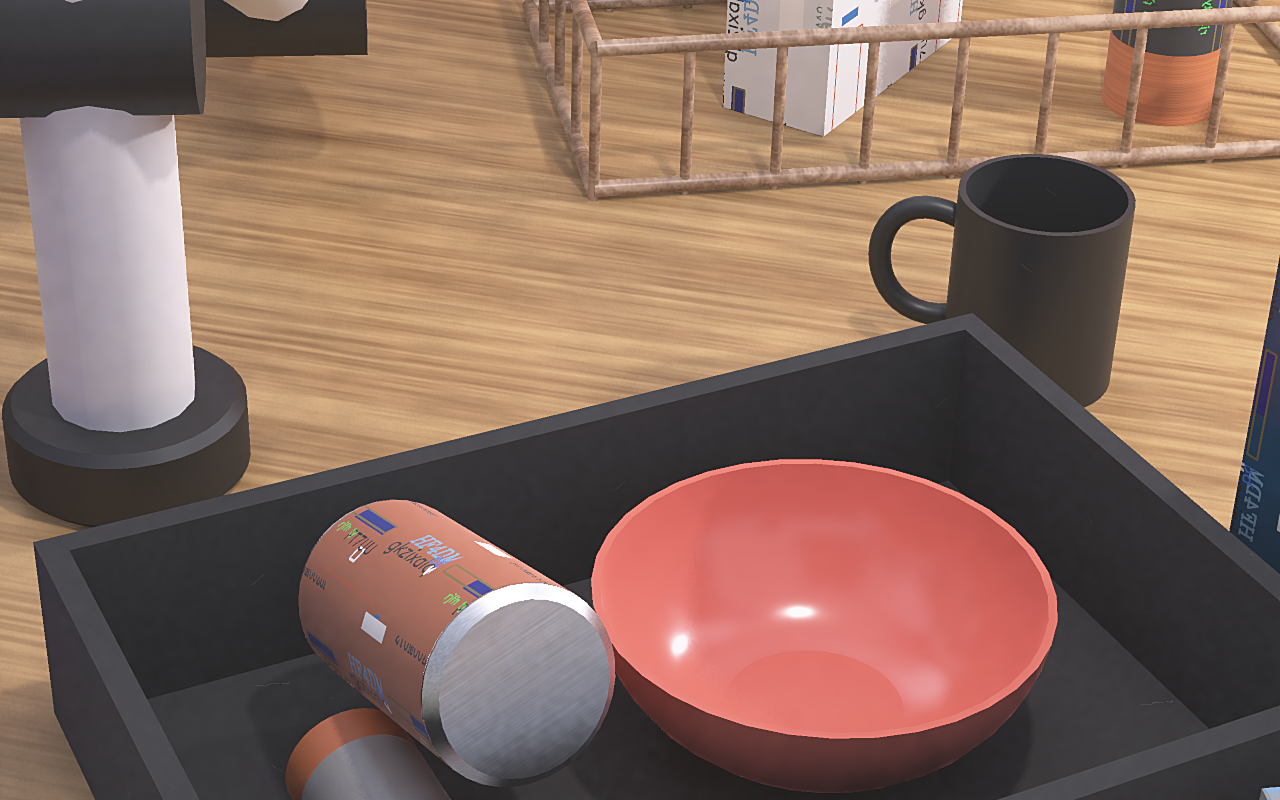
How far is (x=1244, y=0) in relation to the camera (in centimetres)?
145.9

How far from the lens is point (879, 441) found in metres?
1.015

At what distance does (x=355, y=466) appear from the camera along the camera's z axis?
913mm

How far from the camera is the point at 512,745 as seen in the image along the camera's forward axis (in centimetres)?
79.1

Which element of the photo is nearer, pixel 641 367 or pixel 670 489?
pixel 670 489

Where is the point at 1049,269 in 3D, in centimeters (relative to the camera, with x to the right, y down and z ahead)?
(17.0, -5.4, 105.5)

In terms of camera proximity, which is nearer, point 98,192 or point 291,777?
point 291,777

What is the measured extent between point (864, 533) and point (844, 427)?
0.062 metres

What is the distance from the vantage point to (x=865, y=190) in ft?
4.154

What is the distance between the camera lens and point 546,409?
1.088 m

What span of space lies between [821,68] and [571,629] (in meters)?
0.569

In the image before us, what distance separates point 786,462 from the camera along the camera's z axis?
95.1cm

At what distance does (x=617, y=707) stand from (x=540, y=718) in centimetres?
12.4

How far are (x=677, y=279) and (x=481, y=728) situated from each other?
435 millimetres

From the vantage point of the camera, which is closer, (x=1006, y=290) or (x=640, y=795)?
(x=640, y=795)

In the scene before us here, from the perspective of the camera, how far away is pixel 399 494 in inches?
36.16

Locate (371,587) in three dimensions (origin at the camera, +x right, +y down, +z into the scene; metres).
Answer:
(-0.087, 0.061, 0.829)

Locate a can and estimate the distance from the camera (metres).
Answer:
[457,642], 0.776 metres

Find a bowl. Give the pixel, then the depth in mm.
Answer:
[823,621], 950 mm
